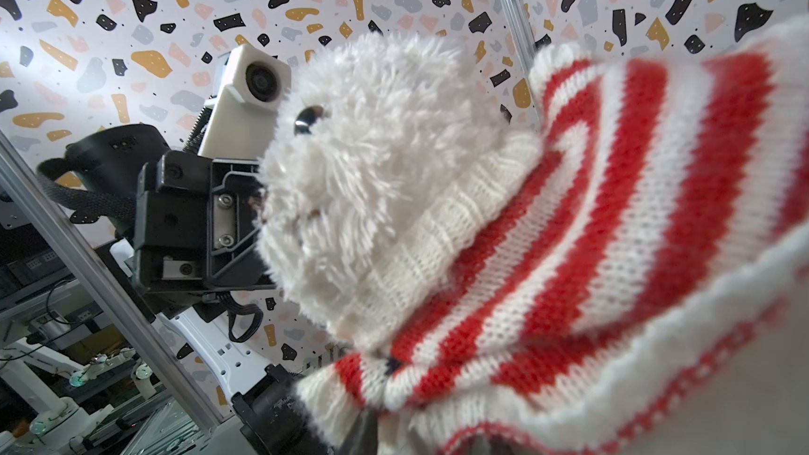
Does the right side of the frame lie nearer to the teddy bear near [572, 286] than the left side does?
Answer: yes
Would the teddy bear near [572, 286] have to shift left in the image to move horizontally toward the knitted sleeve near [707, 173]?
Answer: no
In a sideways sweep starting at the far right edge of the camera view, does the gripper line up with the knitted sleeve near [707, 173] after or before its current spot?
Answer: before
